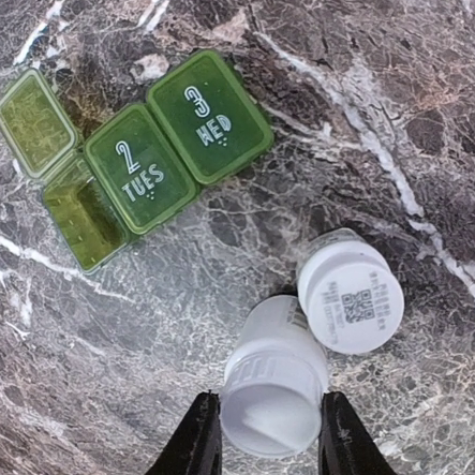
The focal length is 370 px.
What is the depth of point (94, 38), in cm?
13.5
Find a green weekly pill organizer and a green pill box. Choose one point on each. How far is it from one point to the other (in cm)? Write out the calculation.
Green weekly pill organizer: pixel (115, 184), depth ≈ 11.6 cm
Green pill box: pixel (218, 130), depth ≈ 11.1 cm
Difference across the image ≈ 3.9 cm
Depth difference = 11.6 - 11.1 = 0.5 cm
Total distance = √(difference across the image² + depth difference²) = √(3.9² + 0.5²) = 3.9 cm
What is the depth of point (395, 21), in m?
0.12
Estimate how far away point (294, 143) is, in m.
0.13
